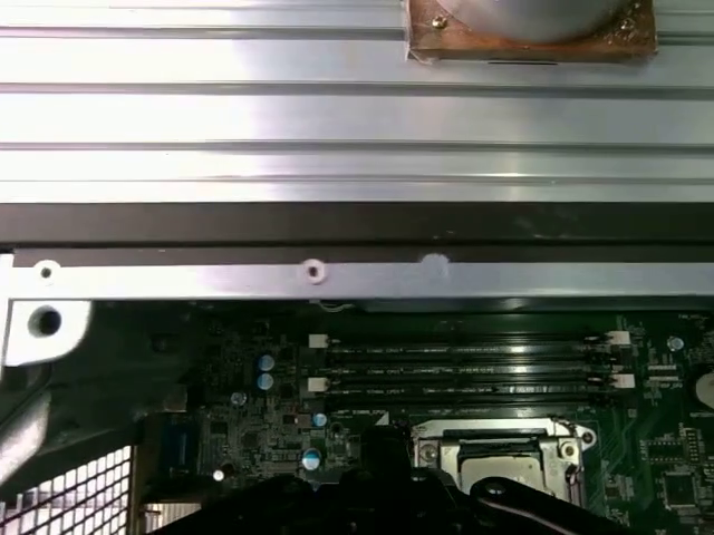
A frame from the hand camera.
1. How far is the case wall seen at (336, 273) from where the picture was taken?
84 mm
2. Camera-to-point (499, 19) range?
272 mm
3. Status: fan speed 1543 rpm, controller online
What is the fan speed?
The fan speed is 1543 rpm.
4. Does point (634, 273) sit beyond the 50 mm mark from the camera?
yes
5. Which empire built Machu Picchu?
The Inca Empire
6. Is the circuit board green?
Yes, the circuit board is green.
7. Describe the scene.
An open computer case shows a green circuit board with memory slots and a metal processor socket. A ridged silver metal surface fills the upper part of the view, with a copper-coloured block resting on it. Dark parts, probably the gripper's, reach in from the bottom edge.
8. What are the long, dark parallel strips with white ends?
Memory slots
